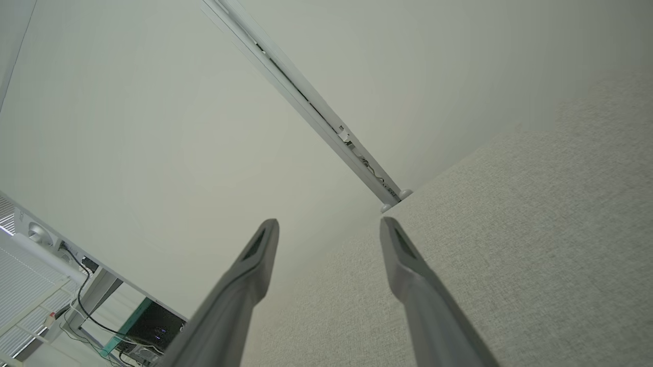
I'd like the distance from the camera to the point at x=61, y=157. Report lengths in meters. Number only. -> 0.758
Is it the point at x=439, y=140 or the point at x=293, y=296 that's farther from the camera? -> point at x=439, y=140
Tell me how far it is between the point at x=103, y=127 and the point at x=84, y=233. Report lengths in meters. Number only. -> 0.445
